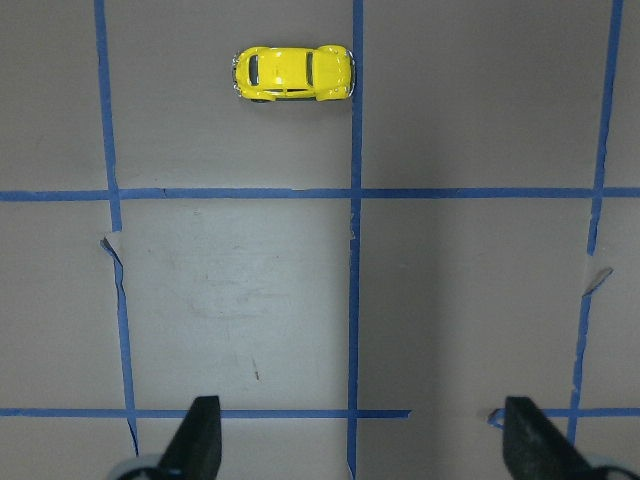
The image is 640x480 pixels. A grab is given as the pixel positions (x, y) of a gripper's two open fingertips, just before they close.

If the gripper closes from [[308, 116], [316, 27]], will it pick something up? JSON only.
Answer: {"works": true}

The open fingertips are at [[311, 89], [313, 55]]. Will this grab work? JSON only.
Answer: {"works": false, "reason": "too_narrow"}

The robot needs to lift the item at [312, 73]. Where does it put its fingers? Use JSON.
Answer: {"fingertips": [[292, 39], [294, 110]]}

